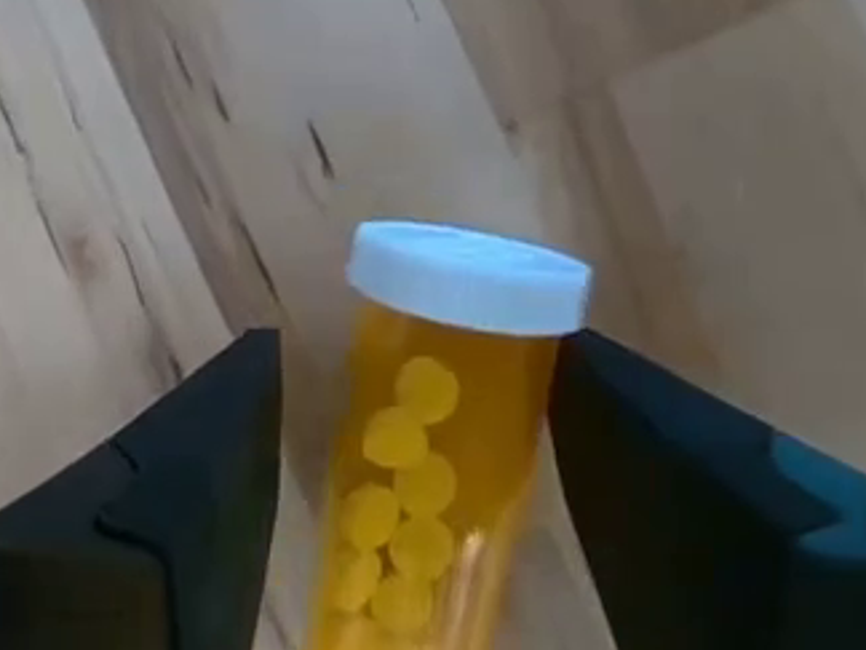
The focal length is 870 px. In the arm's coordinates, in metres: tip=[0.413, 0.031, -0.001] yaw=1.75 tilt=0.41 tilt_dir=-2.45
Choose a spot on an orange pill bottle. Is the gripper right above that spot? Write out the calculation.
Orange pill bottle: at (415, 450)
Where the gripper would land: (430, 361)
Error right in the image ≈ 0.000 m
Error up in the image ≈ -0.007 m
Image right, in the arm's axes = (cos(yaw), sin(yaw)) = (cos(1.75), sin(1.75)) = (-0.178, 0.984)
Image up, in the arm's axes = (-sin(yaw), cos(yaw)) = (-0.984, -0.178)
Move = error right · image right + error up · image up = 0.000 · (-0.178, 0.984) + (-0.007) · (-0.984, -0.178) = (0.007, 0.001) m
Goal = tip + move = (0.413, 0.031) + (0.007, 0.001) = (0.420, 0.032) m
Length of the move = √(0.007² + 0.001²) = 0.007 m
Lined up (within 0.02 m)? 0.007 < 0.02, so yes
